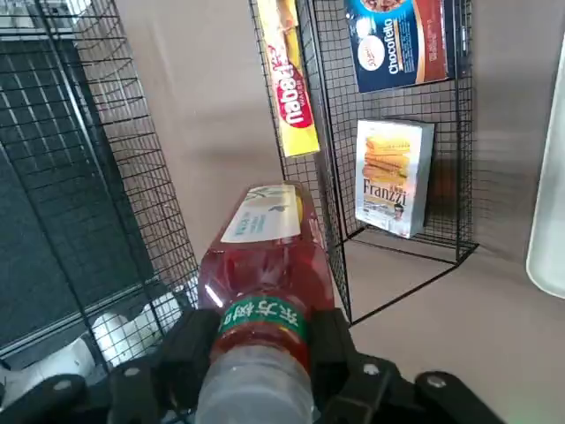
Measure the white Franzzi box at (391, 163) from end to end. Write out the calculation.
Real size ≈ 15.9 cm
Edges: (385, 229), (396, 120)
Size in pixels = sqrt((396 - 385)^2 + (229 - 120)^2) = 110 px
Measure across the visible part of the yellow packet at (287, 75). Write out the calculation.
Real size ≈ 3.0 cm
Edges: (271, 78), (303, 73)
Size in pixels = sqrt((303 - 271)^2 + (78 - 73)^2) = 32 px
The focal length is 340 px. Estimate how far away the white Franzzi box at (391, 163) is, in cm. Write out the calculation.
Depth = focal length * real size / size in pixels = 340 * 15.9 / 110 = 49.1 cm
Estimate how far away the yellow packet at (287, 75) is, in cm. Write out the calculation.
Depth = focal length * real size / size in pixels = 340 * 3.0 / 32 = 31.9 cm
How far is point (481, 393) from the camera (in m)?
0.547
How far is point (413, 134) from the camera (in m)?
0.428
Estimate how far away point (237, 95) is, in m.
0.747
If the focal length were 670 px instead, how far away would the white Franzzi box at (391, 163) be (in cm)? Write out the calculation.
Depth = focal length * real size / size in pixels = 670 * 15.9 / 110 = 96.8 cm
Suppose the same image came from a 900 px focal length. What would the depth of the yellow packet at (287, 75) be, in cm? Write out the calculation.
Depth = focal length * real size / size in pixels = 900 * 3.0 / 32 = 84.4 cm
